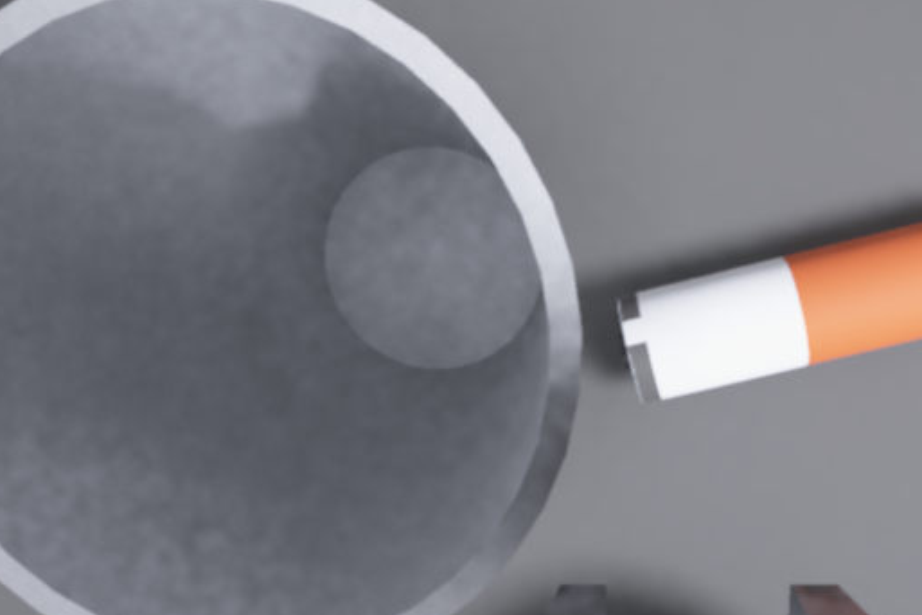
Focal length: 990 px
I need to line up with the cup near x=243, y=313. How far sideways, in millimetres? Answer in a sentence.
The off-center distance of the cup near x=243, y=313 from the gripper centerline is 70 millimetres left.
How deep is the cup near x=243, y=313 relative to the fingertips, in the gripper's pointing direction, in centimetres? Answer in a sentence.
The cup near x=243, y=313 lies ahead of the gripper tips, along the gripper axis, by 6.4 centimetres.
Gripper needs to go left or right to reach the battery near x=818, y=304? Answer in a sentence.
From the hand's current position, the battery near x=818, y=304 is to the right.
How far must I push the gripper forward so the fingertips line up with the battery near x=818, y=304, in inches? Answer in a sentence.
Looking down the gripper's axis, the fingertips are behind the battery near x=818, y=304 by 3.1 inches.
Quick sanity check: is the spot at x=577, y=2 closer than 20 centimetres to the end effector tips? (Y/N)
Y.
